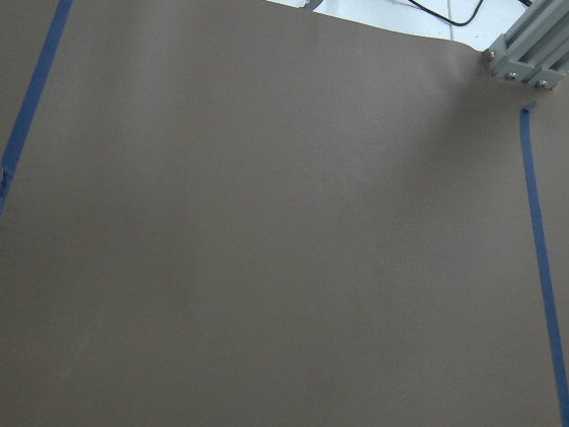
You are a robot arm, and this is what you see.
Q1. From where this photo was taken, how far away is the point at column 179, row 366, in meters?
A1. Roughly 0.280 meters.

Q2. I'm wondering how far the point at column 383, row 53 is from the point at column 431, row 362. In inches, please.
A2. Roughly 10.3 inches.

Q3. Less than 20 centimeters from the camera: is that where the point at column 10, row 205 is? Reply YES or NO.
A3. NO.

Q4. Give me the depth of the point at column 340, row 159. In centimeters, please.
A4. Roughly 36.5 centimeters.

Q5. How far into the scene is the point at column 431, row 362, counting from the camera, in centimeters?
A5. Roughly 31.8 centimeters.

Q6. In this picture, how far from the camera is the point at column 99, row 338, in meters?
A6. Roughly 0.276 meters.

